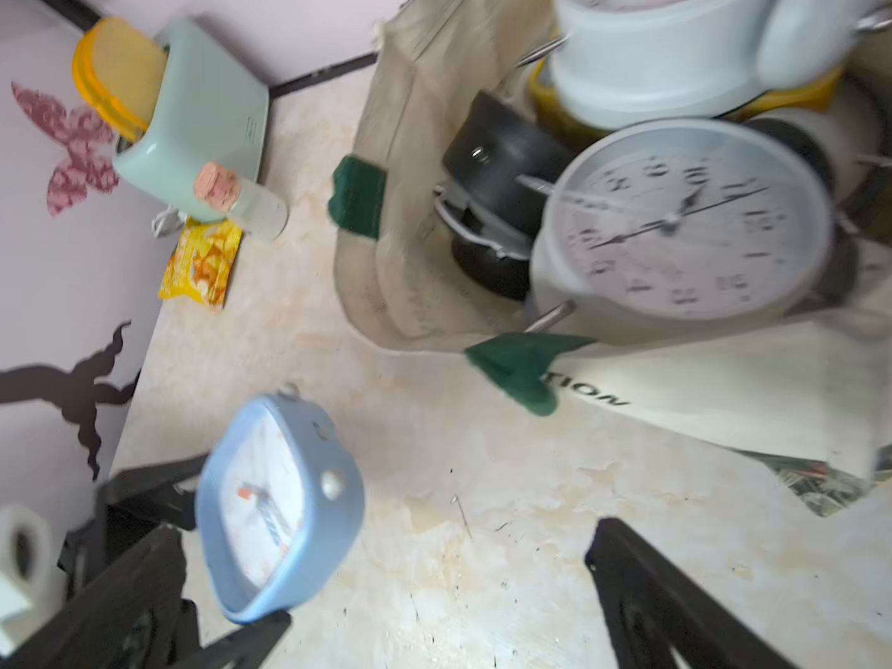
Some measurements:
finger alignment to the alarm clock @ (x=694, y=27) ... 12.4 cm right / 10.6 cm up
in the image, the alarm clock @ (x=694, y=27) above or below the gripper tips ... above
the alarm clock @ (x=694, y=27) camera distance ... 17.2 cm
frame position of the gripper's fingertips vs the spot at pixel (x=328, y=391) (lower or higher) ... lower
